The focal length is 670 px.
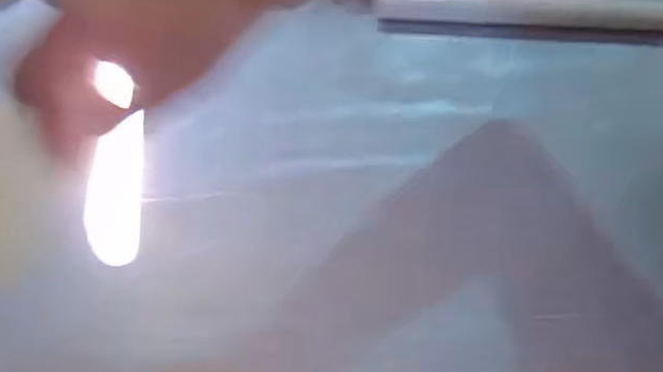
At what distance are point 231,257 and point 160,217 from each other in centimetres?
6.8

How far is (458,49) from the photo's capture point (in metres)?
0.574

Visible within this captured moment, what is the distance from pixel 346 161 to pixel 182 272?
0.520 feet

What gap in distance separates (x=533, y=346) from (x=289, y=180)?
0.750 feet

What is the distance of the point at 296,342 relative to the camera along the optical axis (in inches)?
19.53

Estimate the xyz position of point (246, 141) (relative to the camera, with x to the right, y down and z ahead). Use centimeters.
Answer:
(-7.1, -3.7, 56.2)

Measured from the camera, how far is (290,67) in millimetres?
583

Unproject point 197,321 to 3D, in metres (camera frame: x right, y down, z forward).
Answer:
(-0.102, 0.103, 0.501)

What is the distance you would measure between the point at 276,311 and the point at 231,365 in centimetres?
5.2

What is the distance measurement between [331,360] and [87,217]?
0.745 ft

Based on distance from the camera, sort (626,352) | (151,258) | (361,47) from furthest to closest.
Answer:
(361,47) → (151,258) → (626,352)

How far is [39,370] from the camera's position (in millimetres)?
490

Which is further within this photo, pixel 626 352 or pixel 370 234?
pixel 370 234

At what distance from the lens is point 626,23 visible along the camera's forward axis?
1.838 ft

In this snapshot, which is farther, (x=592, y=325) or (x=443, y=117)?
(x=443, y=117)

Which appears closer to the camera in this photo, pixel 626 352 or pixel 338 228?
pixel 626 352

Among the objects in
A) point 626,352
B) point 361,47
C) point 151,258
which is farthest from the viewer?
point 361,47

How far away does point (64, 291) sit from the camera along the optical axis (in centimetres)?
51.6

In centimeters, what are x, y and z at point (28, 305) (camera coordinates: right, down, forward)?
(-23.5, 9.3, 51.2)

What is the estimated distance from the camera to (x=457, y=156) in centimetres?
54.3

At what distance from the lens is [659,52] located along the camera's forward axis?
21.58 inches

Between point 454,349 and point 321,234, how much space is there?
13.5 centimetres

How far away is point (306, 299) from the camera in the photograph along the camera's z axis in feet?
1.670
